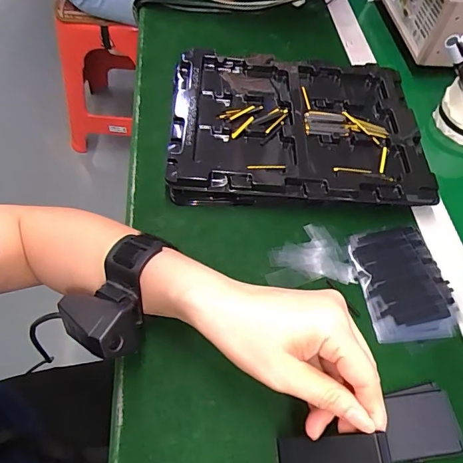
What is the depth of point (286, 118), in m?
0.43
